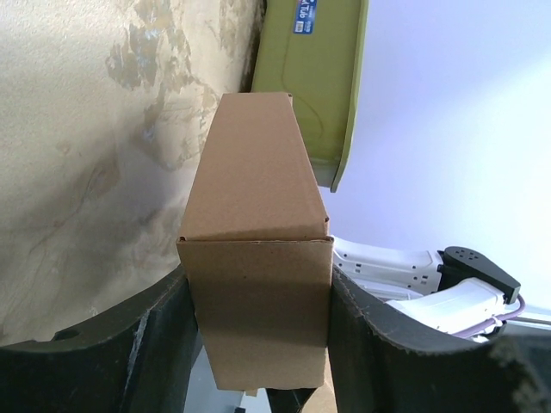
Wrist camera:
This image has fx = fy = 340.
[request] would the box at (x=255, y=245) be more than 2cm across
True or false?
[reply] True
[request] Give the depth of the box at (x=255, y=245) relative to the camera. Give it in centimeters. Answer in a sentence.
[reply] The depth of the box at (x=255, y=245) is 10.8cm.
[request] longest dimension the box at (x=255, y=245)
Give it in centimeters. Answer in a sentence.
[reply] In the real world, the longest dimension of the box at (x=255, y=245) is about 17.1cm.
